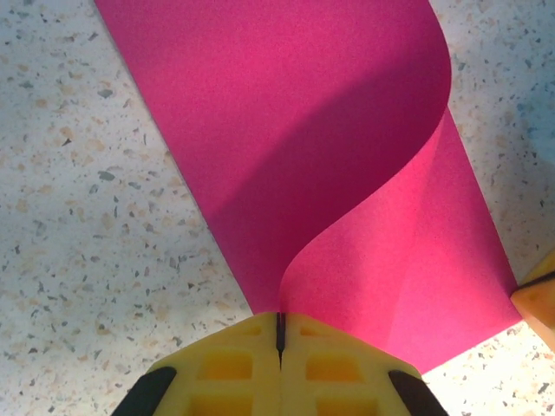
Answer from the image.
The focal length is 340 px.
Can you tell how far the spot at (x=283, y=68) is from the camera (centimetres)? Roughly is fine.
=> 11 cm.
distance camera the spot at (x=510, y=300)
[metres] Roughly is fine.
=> 0.13 m.
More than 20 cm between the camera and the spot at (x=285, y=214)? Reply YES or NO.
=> NO.
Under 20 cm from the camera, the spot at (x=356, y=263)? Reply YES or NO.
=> YES.
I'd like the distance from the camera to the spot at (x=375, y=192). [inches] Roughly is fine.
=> 5 in.
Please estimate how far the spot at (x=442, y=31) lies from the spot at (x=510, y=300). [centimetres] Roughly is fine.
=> 10 cm.
